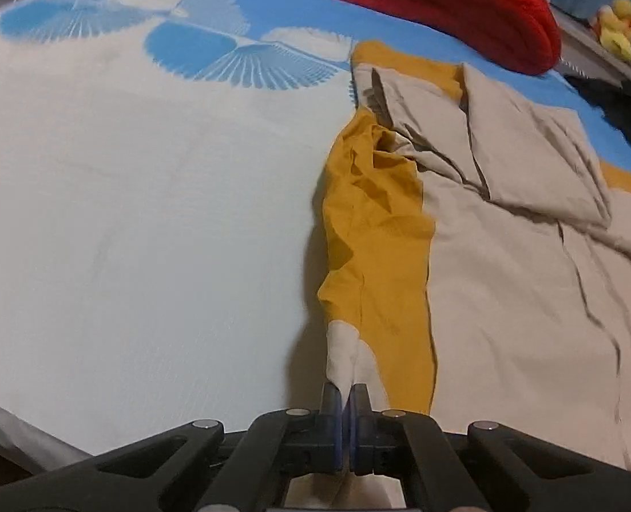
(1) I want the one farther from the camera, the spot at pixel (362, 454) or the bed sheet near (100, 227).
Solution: the bed sheet near (100, 227)
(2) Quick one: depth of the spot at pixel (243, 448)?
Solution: roughly 8.4 cm
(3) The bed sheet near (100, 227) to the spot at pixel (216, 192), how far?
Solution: roughly 10.1 cm
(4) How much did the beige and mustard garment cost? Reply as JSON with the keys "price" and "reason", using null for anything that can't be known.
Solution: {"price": null, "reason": "The photo doesn't show what the garment cost."}
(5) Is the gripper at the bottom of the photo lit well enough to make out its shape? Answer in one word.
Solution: Yes
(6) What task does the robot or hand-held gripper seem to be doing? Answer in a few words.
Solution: Folding a piece of clothing
